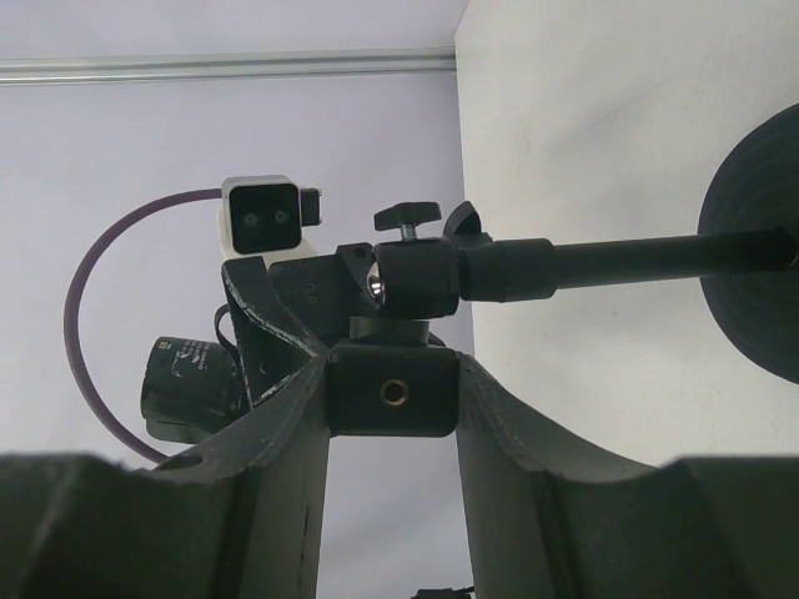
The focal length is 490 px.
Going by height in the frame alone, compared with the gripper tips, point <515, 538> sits lower.
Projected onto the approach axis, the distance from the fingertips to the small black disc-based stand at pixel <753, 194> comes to 0.081 m.
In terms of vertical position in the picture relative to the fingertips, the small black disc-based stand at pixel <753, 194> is further up.
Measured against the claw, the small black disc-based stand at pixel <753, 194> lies right.
